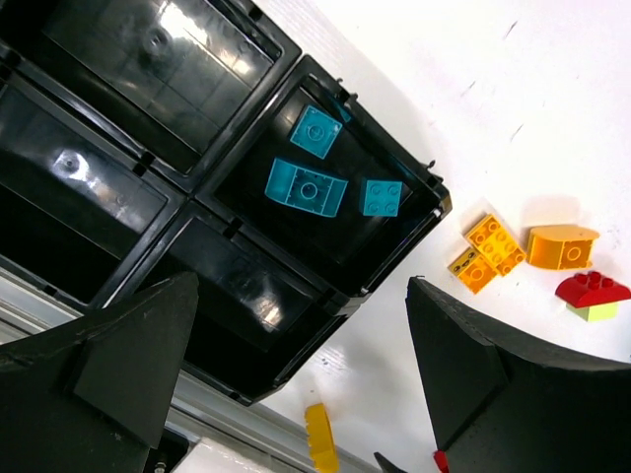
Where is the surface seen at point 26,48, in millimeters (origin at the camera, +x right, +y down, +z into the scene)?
(-203, -134, 269)

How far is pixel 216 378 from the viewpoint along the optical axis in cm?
31.3

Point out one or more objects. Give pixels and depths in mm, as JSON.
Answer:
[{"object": "black tray", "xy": [118, 59], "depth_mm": 294}, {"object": "orange bricks", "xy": [488, 251], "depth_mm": 373}]

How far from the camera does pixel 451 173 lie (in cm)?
36.2

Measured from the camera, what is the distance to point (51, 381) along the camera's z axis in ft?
0.225

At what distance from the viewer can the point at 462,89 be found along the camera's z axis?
0.338 metres

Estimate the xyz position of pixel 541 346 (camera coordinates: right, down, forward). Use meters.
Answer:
(0.048, 0.022, 0.081)

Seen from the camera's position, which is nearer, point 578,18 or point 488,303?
point 578,18

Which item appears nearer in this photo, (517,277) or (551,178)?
(551,178)

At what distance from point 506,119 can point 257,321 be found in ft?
0.996

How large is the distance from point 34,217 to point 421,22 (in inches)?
13.96

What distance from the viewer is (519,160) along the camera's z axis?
36.6 centimetres

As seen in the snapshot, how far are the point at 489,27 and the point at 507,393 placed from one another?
34.5 centimetres

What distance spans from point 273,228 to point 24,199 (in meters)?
0.208

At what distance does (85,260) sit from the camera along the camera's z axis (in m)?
0.313

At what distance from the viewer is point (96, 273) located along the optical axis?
12.14 inches

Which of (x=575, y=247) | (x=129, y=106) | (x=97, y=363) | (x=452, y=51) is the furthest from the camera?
(x=575, y=247)

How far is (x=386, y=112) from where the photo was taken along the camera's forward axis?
0.336 m
